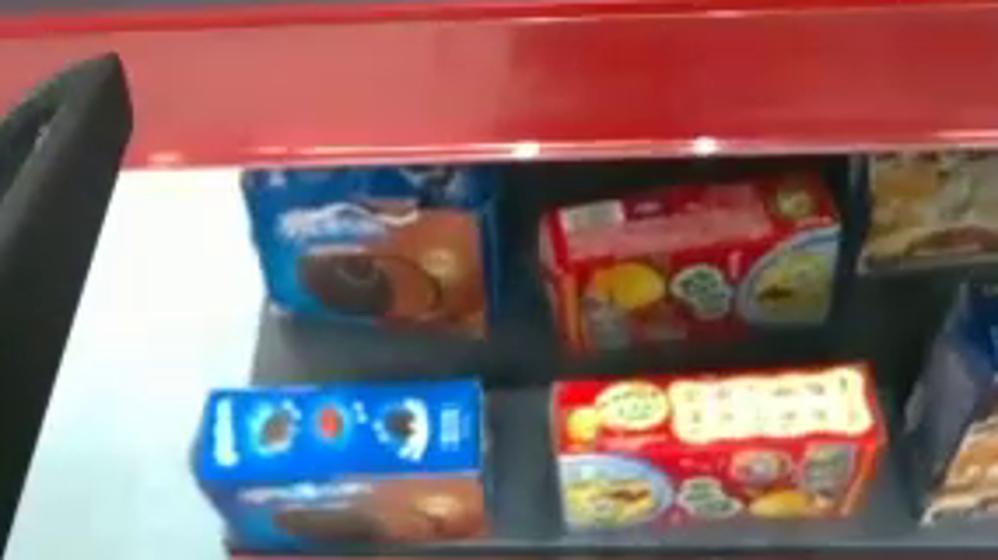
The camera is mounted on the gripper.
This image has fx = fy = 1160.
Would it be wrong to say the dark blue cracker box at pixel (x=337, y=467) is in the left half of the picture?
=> no
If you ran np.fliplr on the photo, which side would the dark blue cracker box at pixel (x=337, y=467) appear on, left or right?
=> right
